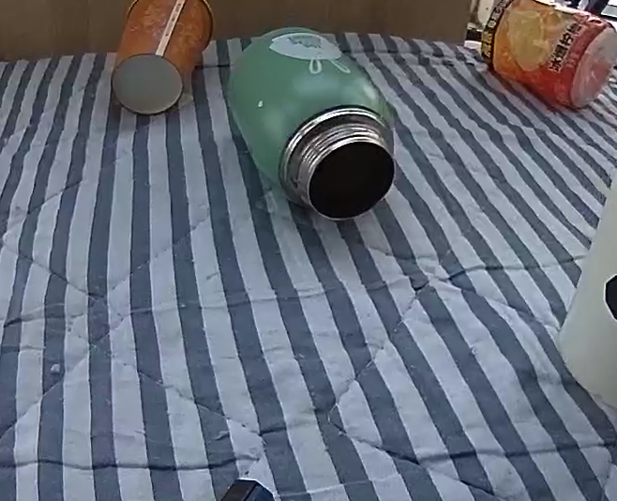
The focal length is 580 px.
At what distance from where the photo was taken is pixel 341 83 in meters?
0.28

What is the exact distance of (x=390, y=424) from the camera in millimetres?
203

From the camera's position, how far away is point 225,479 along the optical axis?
0.18 m

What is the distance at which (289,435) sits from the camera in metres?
0.20

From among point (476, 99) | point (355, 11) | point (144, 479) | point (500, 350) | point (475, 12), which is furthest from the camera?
point (475, 12)

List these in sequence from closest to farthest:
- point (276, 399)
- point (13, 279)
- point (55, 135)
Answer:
point (276, 399)
point (13, 279)
point (55, 135)

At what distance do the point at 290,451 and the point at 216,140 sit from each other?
0.733ft

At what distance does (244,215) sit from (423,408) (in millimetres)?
143

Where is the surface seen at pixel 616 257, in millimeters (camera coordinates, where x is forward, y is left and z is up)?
(190, -112, -1)

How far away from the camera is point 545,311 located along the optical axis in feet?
0.83

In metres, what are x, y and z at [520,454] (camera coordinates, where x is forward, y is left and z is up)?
(0.192, -0.076, -0.075)

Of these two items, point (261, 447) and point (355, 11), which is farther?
point (355, 11)

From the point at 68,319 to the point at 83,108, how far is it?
210mm

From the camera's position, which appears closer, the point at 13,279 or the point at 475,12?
the point at 13,279

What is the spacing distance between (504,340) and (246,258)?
125 millimetres

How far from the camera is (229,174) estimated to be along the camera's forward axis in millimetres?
329

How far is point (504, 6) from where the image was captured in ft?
1.44

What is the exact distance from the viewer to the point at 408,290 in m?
0.26

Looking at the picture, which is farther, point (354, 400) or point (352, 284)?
point (352, 284)

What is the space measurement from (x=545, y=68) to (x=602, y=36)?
55 millimetres

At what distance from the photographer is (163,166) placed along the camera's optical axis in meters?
0.34

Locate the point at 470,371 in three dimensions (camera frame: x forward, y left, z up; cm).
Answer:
(22.3, -6.5, -4.9)
